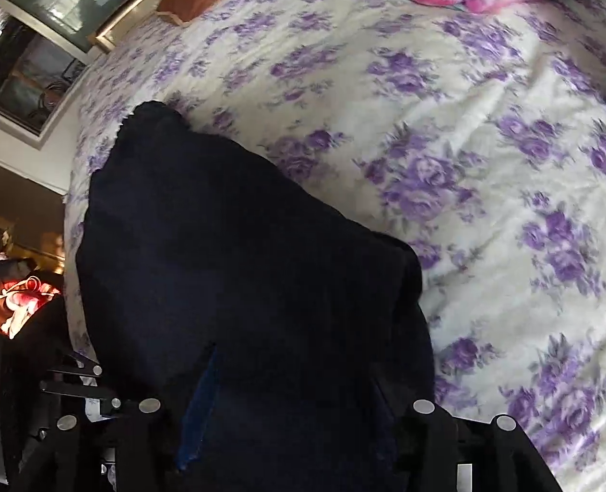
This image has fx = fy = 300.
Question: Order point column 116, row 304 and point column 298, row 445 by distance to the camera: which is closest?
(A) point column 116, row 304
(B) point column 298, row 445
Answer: (B)

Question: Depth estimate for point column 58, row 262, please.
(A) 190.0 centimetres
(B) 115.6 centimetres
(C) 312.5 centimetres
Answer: (B)

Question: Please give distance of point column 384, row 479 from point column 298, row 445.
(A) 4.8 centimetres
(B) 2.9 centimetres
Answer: (A)

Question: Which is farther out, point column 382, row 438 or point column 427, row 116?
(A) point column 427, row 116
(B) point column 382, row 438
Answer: (A)

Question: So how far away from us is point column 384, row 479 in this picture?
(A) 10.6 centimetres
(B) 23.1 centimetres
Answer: (A)

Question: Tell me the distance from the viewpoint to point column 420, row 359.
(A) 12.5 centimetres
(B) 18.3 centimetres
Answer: (A)

